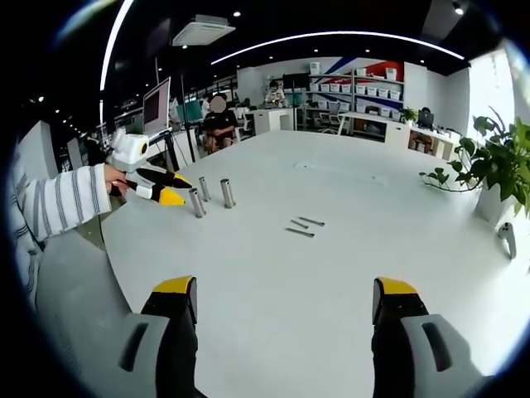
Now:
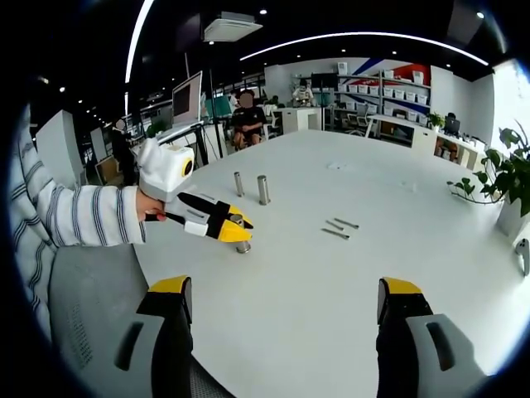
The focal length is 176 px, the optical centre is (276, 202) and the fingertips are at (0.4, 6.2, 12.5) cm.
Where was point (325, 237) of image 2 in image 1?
[290, 236]
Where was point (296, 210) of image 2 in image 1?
[260, 211]
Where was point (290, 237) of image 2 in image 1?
[254, 239]
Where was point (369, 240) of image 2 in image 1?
[336, 236]
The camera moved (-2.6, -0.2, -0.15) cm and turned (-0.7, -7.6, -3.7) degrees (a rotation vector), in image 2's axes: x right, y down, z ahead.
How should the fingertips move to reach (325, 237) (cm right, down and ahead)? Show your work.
Same point in image 1: (290, 236)
Lens distortion: too large to triangulate
Estimated depth ≈ 29.7 cm
Right of the camera ≈ 8.6 cm
Down from the camera ≈ 6.0 cm
From the fingertips = (right, down, depth) - fingertips = (8.6, 6.0, 29.7) - (0.4, 6.2, 12.5) = (8.2, -0.2, 17.2) cm
Would the fingertips close on that exact spot? no
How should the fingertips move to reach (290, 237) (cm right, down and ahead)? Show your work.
Same point in image 1: (254, 239)
Lens distortion: small
With the camera's turn undone = (254, 239) rotated by (0.7, 7.6, 3.7) degrees = (275, 236)
Parallax in x = 275 - 290 = -15 px
Pixels from centre = 275 - 276 = -1 px
Depth = (focal length × move right - pixels from centre × move ahead) / parallax = (176 × (-2.6) - (-1) × (-0.15)) / (-15) = (-457.6 - 0.15) / (-15) = -457.75 / (-15) = 30.5 cm
Right of the camera = (x - centre x) × depth / focal length = (290 - 276) × 30.5 / 176 = 2.4 cm
Down from the camera = (y - centre y) × depth / focal length = (237 - 202) × 30.5 / 176 = 6.1 cm
From the fingertips = (right, down, depth) - fingertips = (2.4, 6.1, 30.5) - (0.4, 6.2, 12.5) = (2.0, -0.1, 18.0) cm
Would the fingertips close on that exact spot? no
